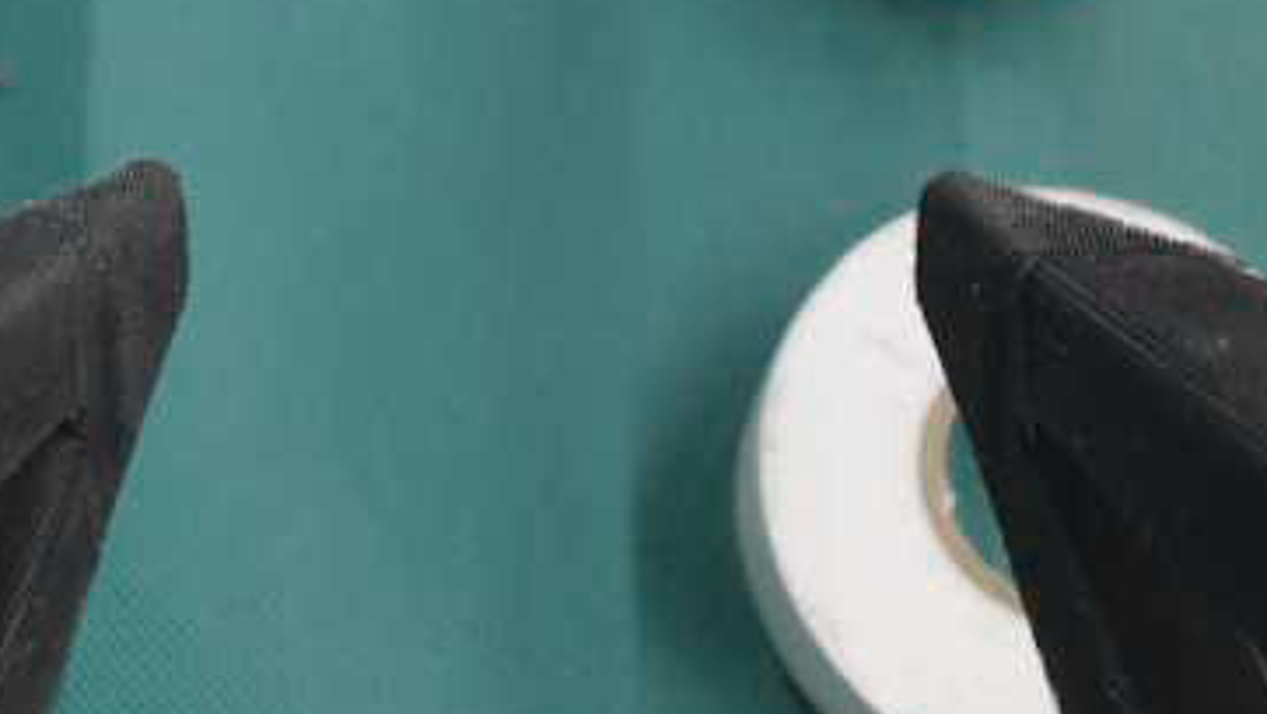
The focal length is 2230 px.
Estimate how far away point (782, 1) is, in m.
0.318
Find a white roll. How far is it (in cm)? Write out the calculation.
Pixel: (897, 631)
Endpoints: (755, 586), (956, 527)
Size in the image = √((956 − 755)² + (586 − 527)²) = 209 px
Physical size ≈ 2.5 cm
Distance from the camera = focal length × physical size ÷ size in the image = 2230 × 2.5 ÷ 209 = 26.7 cm
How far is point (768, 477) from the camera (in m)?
0.267
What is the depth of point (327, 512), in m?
0.281
